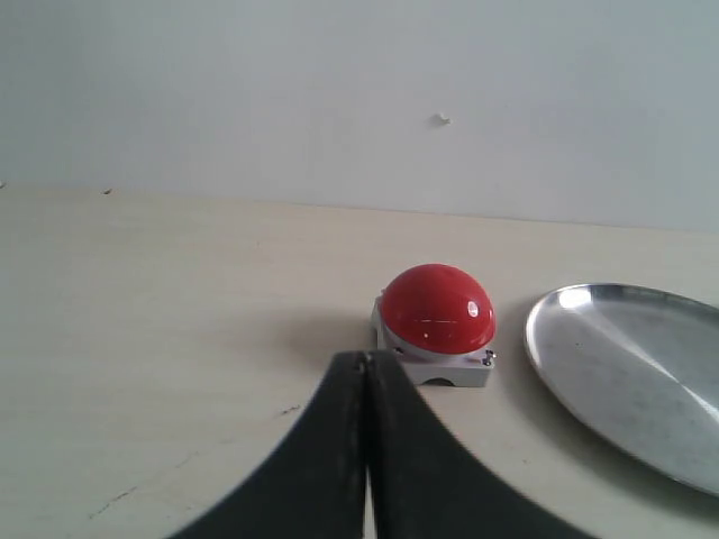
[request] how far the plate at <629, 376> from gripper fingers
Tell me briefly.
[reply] 39.4 cm, roughly.
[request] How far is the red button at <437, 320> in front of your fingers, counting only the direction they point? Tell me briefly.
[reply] 24.5 cm along the approach axis.
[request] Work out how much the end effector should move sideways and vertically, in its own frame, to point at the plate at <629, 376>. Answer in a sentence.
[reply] The gripper should go 21.4 cm right and 18.1 cm down.
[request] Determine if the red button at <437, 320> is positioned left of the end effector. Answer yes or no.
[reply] No
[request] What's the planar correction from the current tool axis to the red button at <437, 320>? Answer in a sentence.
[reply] Go 5.5 cm right and 11.5 cm down.
